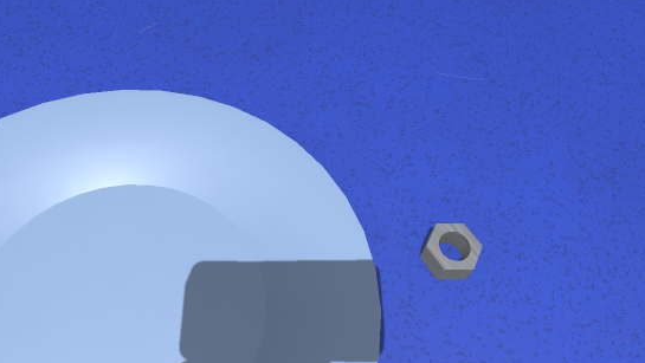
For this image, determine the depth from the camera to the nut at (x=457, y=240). Depth: 22.2 centimetres.
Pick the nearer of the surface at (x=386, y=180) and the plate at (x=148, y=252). It looks like the plate at (x=148, y=252) is nearer.
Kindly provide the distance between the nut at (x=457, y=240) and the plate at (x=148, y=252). I get 11.8 centimetres.
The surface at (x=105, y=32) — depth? I'd say 26.7 centimetres.
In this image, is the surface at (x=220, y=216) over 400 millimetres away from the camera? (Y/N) N
